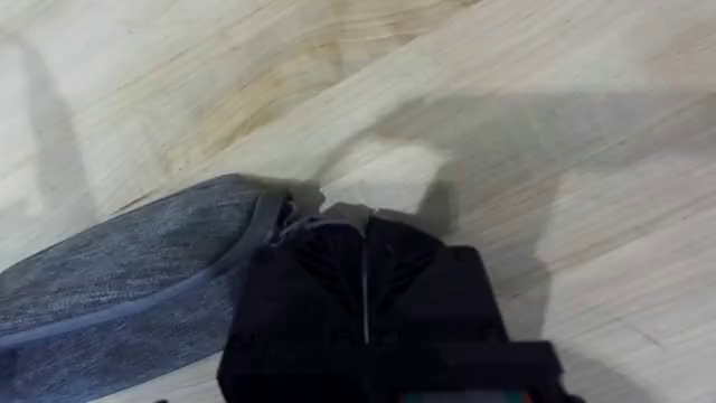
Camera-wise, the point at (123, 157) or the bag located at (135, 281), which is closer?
bag located at (135, 281)

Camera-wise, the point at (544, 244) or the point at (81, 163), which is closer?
point at (544, 244)

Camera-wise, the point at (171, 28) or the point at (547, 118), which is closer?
point at (547, 118)

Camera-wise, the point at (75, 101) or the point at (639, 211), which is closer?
point at (639, 211)

